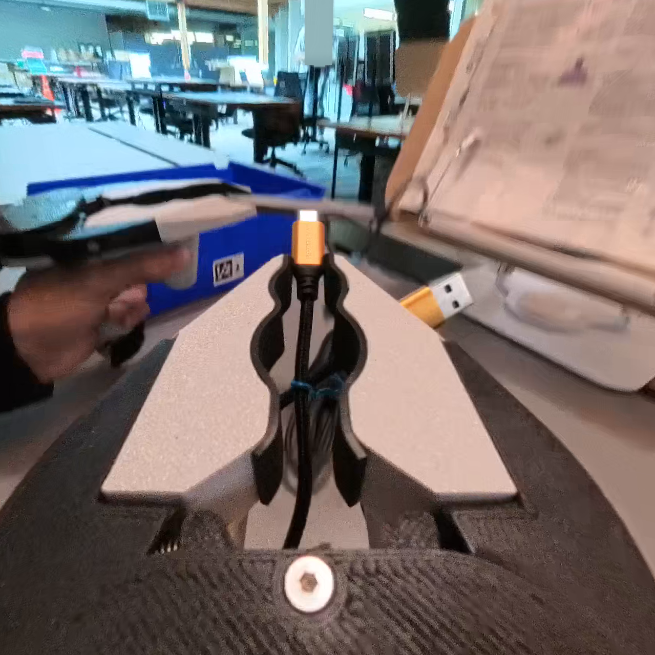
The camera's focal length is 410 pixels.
Q1. How far into the scene is the point at (451, 534), counting from the camera?
Options: 2.5 in | 10.8 in | 22.3 in | 5.2 in
A1. 2.5 in

Q2. How far into the scene is the orange metal plug at pixel (308, 242), counting from the camera?
Options: 2.1 in | 1.2 in | 5.7 in | 3.4 in
A2. 5.7 in

Q3. How far into the scene is the point at (108, 289), counting from the camera?
Options: 9.7 in | 79.4 in | 39.4 in | 19.6 in
A3. 9.7 in

Q4. How far into the scene is the point at (567, 628), counting from the camera?
Options: 5.5 in | 2.0 in | 3.3 in
A4. 2.0 in

Q5. How far into the scene is the point at (157, 239), counting from the camera?
Options: 9.4 in | 6.5 in
A5. 9.4 in

Q6. How far into the scene is the point at (324, 414), counting from the camera?
Options: 20.1 in | 10.6 in | 3.0 in | 5.6 in
A6. 10.6 in

Q7. Checking: how far is the point at (31, 281) from my camera right now?
Options: 5.0 in | 9.4 in
A7. 9.4 in

Q8. distance from the orange metal plug at pixel (308, 242) to the point at (411, 132)?
Options: 24.9 in | 13.9 in
A8. 13.9 in

